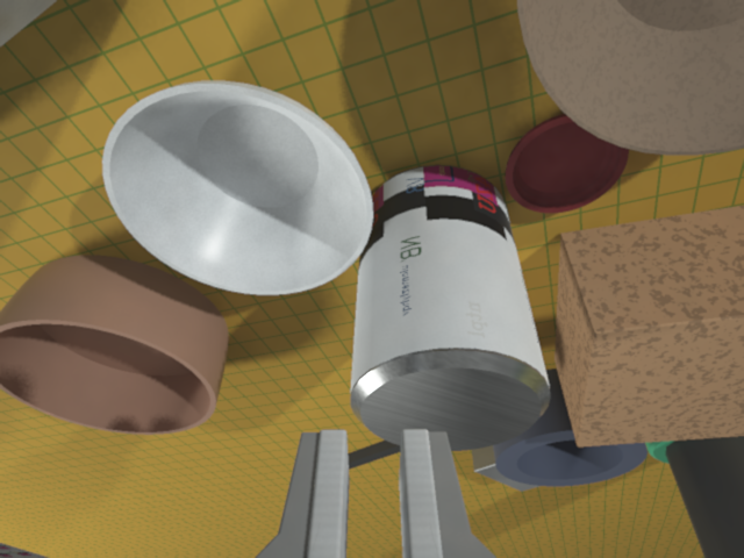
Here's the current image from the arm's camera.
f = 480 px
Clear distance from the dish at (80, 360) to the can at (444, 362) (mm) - 112 millimetres
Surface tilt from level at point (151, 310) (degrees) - 88°
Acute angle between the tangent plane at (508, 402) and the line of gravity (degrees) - 90°
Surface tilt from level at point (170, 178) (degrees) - 51°
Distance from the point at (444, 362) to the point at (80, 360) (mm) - 308 millimetres
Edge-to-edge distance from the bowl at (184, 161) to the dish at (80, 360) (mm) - 53 millimetres
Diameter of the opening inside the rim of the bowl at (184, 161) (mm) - 102 millimetres
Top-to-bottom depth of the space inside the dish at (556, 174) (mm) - 7 millimetres
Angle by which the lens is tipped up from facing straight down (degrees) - 48°
